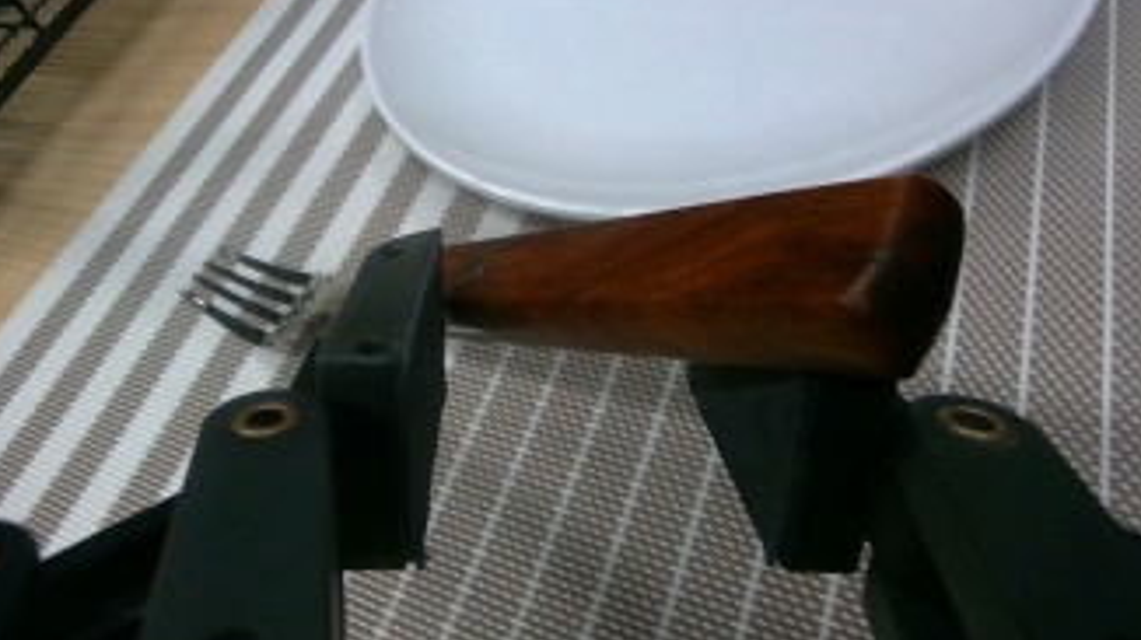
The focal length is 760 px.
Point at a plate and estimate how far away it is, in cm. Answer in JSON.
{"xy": [733, 1], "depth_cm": 22.3}
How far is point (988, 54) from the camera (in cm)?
17.7
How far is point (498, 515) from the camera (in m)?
0.157
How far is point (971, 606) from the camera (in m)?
0.057
